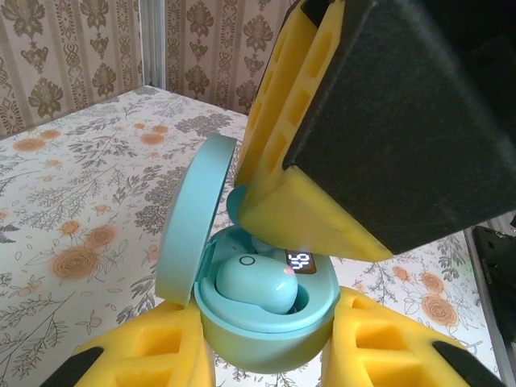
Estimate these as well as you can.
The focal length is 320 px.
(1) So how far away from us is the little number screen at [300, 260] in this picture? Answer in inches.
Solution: It's roughly 3.7 in from the lens.
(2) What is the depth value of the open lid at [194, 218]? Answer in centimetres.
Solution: The open lid at [194, 218] sits about 6.1 cm away.
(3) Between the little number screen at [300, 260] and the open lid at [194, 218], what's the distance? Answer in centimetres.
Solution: 4.4 cm
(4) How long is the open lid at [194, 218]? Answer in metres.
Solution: I make the open lid at [194, 218] about 0.040 m.
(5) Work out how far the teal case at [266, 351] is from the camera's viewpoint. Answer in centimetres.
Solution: 7.0 cm or so.
